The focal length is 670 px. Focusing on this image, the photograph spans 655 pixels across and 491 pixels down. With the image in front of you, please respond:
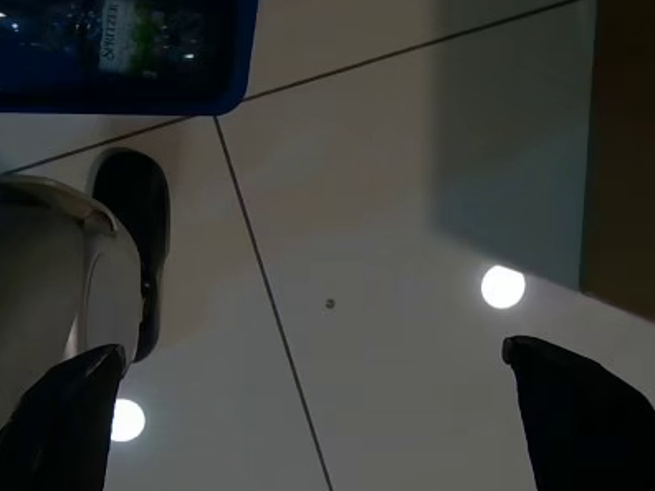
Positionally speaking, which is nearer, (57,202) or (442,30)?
(57,202)

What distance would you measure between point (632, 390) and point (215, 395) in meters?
0.572

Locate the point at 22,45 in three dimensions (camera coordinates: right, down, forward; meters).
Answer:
(-0.243, -0.160, 0.509)

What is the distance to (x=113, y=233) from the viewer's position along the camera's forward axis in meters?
0.279

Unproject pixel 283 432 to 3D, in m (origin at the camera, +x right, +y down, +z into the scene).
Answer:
(-0.043, 0.183, 0.653)

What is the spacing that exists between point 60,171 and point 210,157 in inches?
5.17

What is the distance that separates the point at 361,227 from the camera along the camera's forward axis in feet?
2.060

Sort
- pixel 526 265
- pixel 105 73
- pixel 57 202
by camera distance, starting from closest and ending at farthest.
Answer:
1. pixel 57 202
2. pixel 105 73
3. pixel 526 265

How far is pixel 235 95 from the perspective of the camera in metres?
0.493

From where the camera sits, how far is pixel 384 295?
0.645 m

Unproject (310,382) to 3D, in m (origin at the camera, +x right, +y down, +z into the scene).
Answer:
(-0.017, 0.134, 0.651)

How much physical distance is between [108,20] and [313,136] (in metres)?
0.200

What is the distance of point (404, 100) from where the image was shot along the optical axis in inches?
24.32

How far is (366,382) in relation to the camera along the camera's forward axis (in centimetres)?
65.8

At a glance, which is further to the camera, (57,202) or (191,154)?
(191,154)

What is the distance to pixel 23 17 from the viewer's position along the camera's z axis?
1.639ft

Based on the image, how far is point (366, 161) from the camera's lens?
0.617 m

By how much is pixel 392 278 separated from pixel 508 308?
0.402 feet

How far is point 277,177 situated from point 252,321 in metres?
0.137

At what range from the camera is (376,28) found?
0.593m

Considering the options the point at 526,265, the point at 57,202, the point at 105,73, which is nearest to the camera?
the point at 57,202

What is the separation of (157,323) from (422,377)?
10.34 inches
